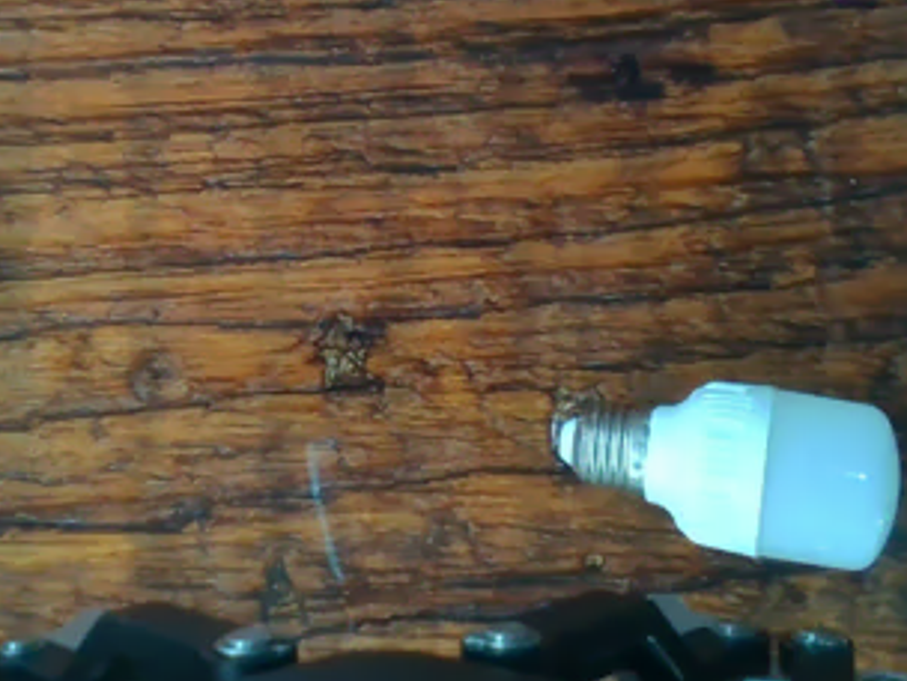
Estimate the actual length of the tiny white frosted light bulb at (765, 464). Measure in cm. 10.1 cm.
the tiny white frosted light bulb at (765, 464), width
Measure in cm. 4.6 cm.
